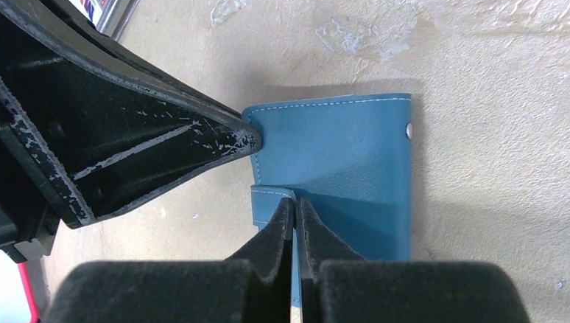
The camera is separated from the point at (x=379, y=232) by 13.7 cm.
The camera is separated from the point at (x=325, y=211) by 14.9 cm.
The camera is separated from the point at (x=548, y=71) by 10.9 cm.
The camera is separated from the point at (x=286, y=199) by 14.2 cm.
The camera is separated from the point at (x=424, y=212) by 13.8 cm.
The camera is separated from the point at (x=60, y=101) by 11.3 cm.
